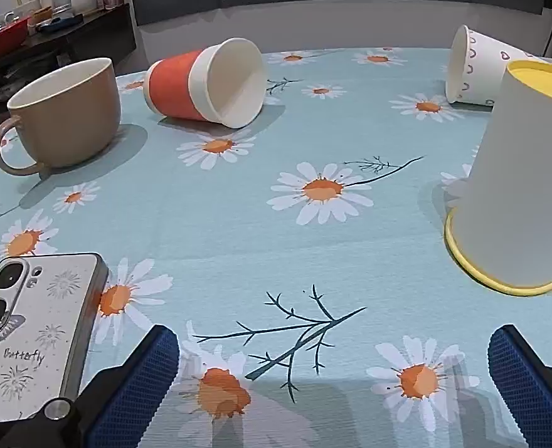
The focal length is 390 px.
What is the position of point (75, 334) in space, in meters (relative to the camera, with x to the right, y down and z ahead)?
(-0.091, 0.048, 0.151)

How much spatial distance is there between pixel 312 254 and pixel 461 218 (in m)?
0.075

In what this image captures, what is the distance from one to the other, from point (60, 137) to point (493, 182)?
288mm

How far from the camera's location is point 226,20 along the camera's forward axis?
2.975 ft

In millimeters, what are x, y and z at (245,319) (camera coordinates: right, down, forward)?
(-14, 41, 162)

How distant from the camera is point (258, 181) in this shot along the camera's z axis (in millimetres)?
242

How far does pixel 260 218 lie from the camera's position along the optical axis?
214mm

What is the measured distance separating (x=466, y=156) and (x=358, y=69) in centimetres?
20.2

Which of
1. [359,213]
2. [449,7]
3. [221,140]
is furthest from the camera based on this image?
[449,7]

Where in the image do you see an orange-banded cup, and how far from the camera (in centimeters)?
(206, 81), 25.8 centimeters

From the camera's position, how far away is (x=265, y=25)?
91.3 centimetres

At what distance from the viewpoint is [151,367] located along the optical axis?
9.7 cm

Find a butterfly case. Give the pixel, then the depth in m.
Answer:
(18, 346), 0.143 m

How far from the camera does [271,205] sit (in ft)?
0.727

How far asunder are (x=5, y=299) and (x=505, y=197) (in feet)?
0.792

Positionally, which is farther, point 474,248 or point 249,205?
point 249,205

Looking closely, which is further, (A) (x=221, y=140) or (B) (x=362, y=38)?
(B) (x=362, y=38)

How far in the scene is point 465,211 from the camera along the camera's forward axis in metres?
0.165

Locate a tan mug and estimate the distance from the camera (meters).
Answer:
(65,120), 0.254 meters

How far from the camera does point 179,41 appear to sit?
3.086 feet
